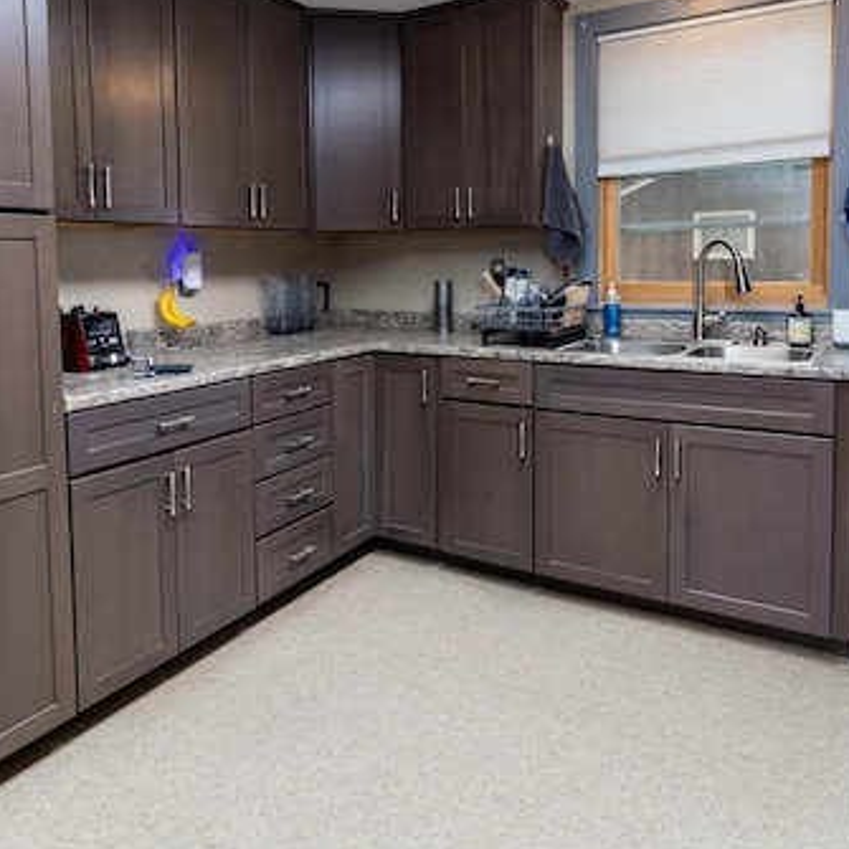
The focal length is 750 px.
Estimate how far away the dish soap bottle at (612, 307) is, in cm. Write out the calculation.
Endpoints: (612, 282), (612, 338)
Real size ≈ 23.7 cm
Size in the image = 338 - 282 = 56 px
Depth = focal length × real size / size in the image = 750 × 23.7 / 56 = 317.4 cm
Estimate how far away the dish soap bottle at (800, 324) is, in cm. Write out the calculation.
Endpoints: (799, 294), (799, 348)
Real size ≈ 19.9 cm
Size in the image = 348 - 294 = 54 px
Depth = focal length × real size / size in the image = 750 × 19.9 / 54 = 276.4 cm
